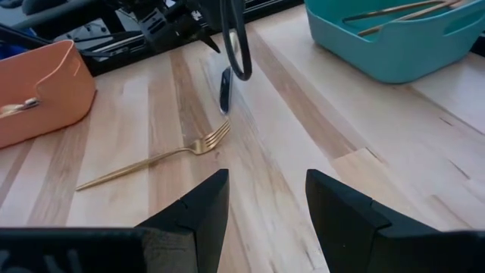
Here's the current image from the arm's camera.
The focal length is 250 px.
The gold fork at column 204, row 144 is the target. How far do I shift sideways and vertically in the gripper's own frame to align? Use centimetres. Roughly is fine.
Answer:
6 centimetres left, 5 centimetres down
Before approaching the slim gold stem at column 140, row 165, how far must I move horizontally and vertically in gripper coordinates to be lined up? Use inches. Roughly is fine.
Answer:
5 inches left, 3 inches down
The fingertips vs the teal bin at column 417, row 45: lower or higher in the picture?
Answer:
Lower
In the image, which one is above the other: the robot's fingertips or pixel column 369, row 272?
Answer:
The robot's fingertips
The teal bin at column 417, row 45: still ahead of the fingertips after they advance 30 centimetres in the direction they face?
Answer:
No
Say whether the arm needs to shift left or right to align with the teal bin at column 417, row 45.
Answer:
Right
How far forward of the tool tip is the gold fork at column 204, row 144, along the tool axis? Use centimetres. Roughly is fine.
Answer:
16 centimetres
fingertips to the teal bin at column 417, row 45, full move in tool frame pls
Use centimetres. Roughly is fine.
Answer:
16 centimetres right, 6 centimetres up, 16 centimetres forward
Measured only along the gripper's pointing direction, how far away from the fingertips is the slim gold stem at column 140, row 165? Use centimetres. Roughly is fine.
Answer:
15 centimetres
